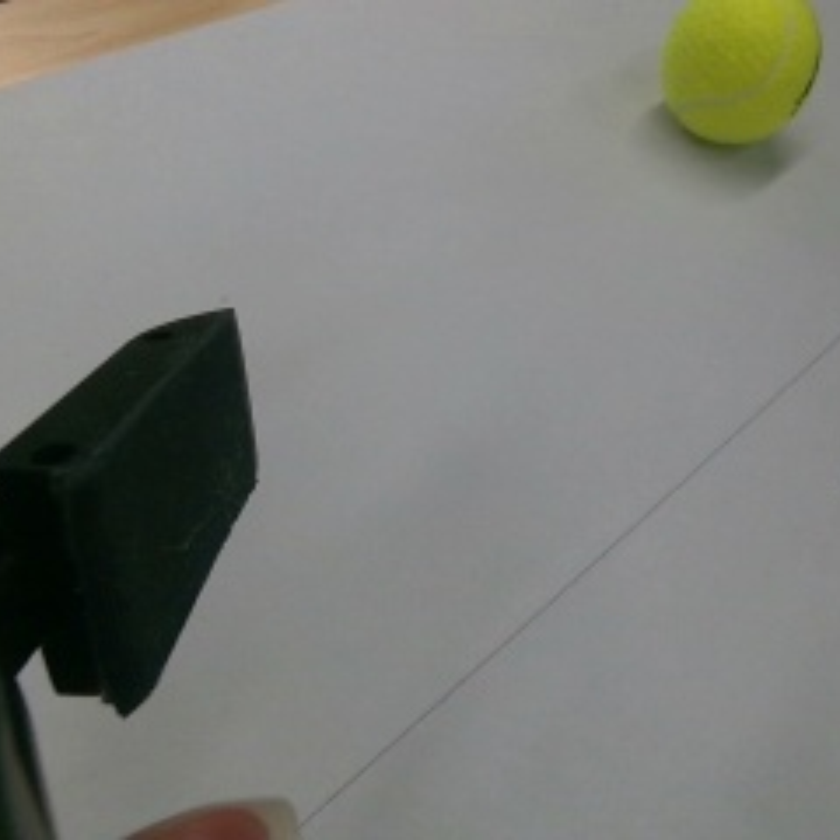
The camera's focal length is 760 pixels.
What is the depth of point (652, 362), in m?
0.26
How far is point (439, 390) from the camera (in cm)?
24.4
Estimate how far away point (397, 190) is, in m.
0.30
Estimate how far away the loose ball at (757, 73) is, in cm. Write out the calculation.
True size ≈ 6.3 cm
Opposite edges: (659, 73), (817, 73)
Size in pixels = 817 - 659 = 158 px
Distance = focal length * true size / size in pixels = 760 * 6.3 / 158 = 30.3 cm
